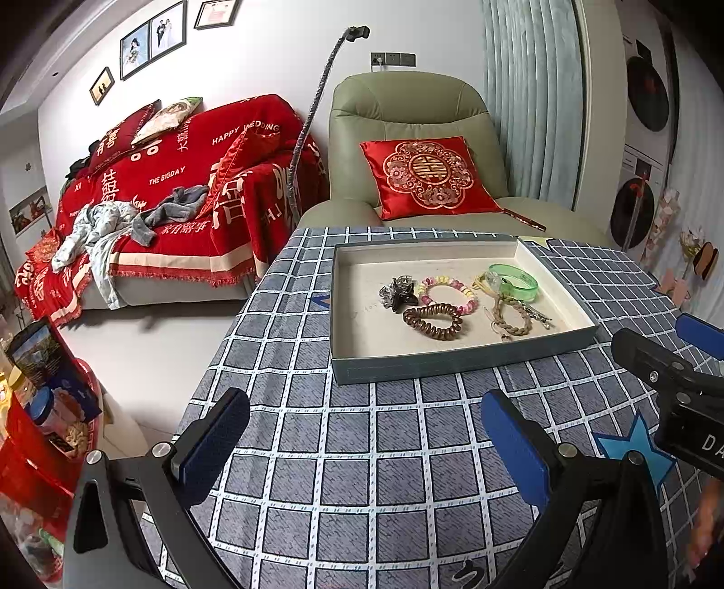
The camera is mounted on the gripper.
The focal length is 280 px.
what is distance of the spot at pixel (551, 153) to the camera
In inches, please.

around 32 in

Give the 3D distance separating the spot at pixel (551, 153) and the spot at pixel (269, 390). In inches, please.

around 48 in

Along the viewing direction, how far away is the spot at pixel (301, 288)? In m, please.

around 0.36 m

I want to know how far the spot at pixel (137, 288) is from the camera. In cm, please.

around 98 cm

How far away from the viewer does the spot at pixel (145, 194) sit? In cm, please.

around 122 cm

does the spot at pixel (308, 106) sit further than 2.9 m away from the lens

no

